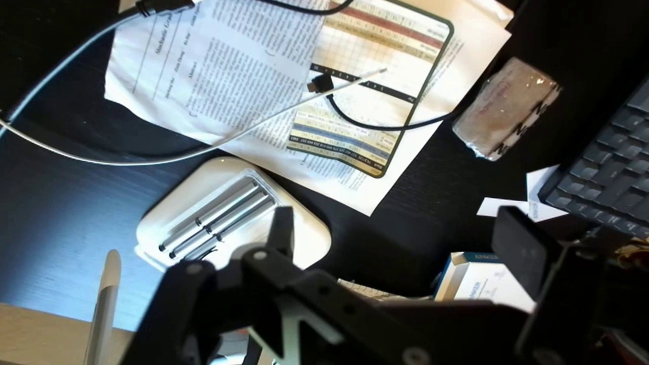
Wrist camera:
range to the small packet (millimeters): 305
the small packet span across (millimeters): 49
